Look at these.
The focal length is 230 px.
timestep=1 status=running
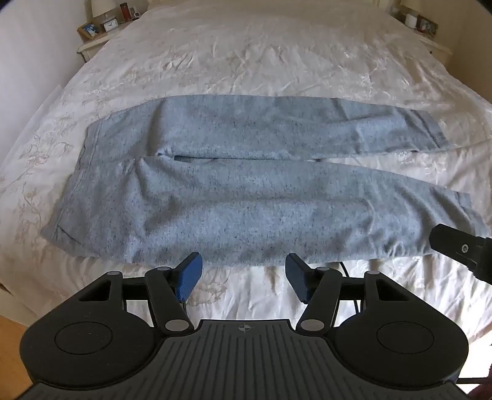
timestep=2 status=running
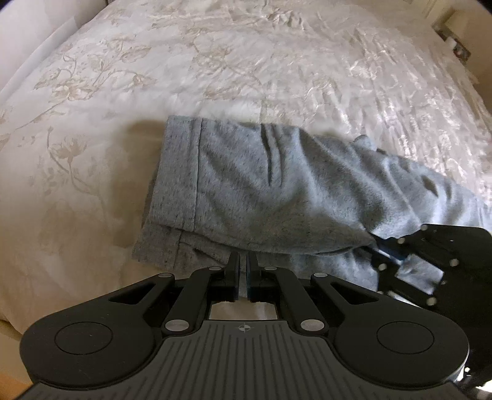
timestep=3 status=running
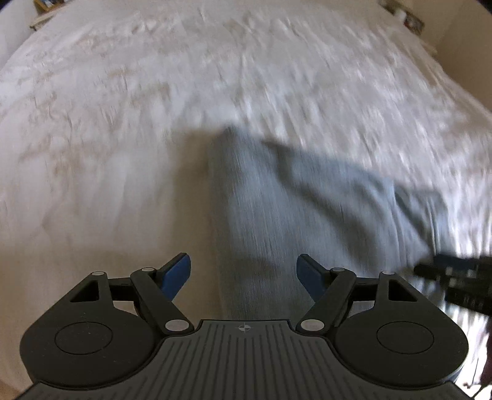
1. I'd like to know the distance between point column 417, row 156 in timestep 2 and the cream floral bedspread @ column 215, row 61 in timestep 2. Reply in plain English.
~14.2in
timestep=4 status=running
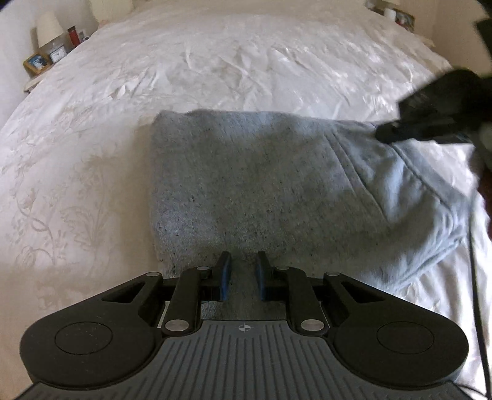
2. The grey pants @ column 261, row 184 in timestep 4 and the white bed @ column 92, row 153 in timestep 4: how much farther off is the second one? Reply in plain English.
by 1.7in
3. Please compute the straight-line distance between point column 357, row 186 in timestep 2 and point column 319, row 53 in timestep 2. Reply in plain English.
It's about 11.6in.
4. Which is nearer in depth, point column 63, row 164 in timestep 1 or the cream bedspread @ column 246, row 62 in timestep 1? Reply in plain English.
That's point column 63, row 164 in timestep 1.
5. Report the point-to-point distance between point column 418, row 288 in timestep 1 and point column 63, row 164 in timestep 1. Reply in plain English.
approx 28.9in
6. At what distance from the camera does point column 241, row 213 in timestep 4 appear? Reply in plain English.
I'd say 6.4in.
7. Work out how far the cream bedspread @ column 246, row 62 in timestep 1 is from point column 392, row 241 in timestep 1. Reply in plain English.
Looks like 21.2in.
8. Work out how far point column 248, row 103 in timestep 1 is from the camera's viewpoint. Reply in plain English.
Point column 248, row 103 in timestep 1 sits about 16.9in away.
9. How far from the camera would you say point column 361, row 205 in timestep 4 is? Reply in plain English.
6.3in.
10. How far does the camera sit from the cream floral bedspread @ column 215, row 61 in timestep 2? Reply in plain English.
Its depth is about 11.6in.
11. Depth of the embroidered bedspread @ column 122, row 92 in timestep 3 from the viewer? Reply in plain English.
8.5in from the camera.
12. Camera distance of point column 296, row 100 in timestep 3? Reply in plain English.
9.5in, roughly.
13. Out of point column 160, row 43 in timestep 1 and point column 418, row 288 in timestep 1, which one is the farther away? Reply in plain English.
Point column 160, row 43 in timestep 1, it's more distant.
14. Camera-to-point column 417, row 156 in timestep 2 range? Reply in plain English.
It's roughly 11.8in from the lens.
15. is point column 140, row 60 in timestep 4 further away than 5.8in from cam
yep
